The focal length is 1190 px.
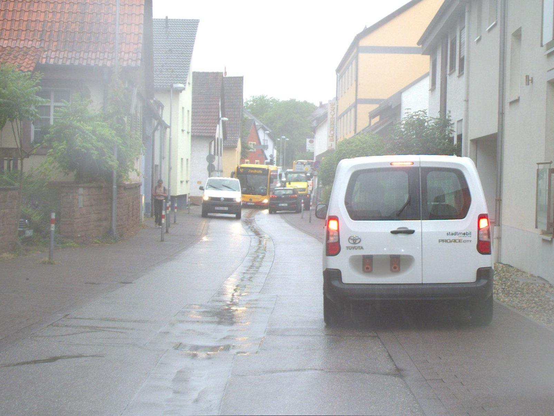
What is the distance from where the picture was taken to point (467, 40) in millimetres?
32032

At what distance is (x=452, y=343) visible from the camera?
37.8ft

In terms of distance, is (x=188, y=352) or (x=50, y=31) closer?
(x=188, y=352)

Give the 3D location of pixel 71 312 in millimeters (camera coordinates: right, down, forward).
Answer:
(-2329, 1171, 13440)

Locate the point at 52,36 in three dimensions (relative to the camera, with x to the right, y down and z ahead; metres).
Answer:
(-5.60, -4.24, 29.64)

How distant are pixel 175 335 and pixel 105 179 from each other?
1659cm

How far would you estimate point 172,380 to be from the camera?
908 cm

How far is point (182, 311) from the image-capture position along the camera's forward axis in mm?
13855

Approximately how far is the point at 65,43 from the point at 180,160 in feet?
111

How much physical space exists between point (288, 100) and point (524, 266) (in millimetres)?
10677

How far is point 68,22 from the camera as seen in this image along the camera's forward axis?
1179 inches

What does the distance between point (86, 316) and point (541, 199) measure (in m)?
9.76

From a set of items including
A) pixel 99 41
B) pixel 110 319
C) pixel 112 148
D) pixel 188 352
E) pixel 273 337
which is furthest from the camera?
pixel 99 41

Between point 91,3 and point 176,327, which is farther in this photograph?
point 91,3

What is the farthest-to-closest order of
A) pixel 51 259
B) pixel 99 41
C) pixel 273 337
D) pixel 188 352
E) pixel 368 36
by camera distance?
pixel 368 36, pixel 99 41, pixel 51 259, pixel 273 337, pixel 188 352

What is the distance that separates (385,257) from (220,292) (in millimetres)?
5209

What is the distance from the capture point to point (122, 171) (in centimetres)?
2837

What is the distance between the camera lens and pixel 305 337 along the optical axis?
38.6 ft

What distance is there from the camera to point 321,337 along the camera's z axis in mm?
11726

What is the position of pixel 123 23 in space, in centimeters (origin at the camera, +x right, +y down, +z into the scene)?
(-391, -465, 3012)

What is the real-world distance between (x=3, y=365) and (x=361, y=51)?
6143cm

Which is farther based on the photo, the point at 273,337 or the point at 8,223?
the point at 8,223

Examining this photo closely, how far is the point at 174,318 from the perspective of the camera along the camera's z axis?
1319cm
